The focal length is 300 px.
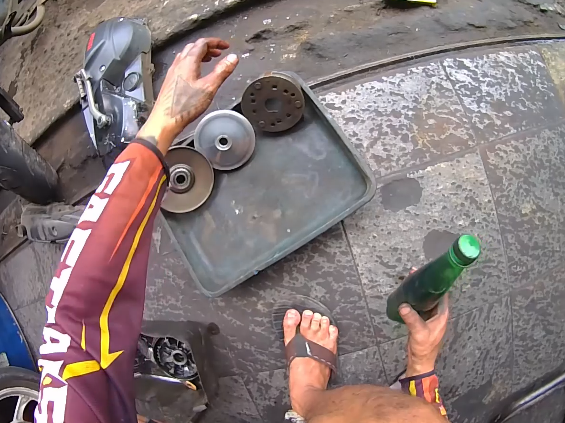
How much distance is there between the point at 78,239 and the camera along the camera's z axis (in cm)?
22.6

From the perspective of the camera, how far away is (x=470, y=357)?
1.525ft

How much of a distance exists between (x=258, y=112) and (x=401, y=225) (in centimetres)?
31.6

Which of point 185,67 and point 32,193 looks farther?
point 32,193

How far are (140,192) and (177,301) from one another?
383 mm

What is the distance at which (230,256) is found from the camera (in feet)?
1.772

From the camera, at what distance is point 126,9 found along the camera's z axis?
24.88 inches

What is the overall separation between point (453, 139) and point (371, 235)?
0.240m

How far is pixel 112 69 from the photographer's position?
53.0 cm

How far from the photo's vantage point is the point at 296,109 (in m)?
0.479

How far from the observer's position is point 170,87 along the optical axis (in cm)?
29.4

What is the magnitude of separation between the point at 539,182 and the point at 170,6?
3.148ft

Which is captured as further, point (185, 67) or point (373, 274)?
point (373, 274)

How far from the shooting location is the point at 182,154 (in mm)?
507

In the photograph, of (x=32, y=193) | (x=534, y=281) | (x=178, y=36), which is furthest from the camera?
(x=178, y=36)

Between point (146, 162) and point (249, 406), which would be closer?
point (146, 162)

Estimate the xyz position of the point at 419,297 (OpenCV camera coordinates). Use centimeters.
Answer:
(17.4, 10.7, 33.2)

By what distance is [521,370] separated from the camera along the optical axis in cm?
43.2

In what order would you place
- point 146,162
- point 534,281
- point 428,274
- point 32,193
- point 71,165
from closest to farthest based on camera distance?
point 146,162 → point 428,274 → point 534,281 → point 32,193 → point 71,165

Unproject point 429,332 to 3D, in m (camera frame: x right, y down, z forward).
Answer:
(0.203, 0.165, 0.345)

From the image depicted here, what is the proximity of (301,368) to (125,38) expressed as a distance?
78.1cm

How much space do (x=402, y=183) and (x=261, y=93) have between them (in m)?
0.286

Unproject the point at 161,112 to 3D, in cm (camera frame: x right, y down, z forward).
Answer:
(-13.1, -10.9, 28.9)
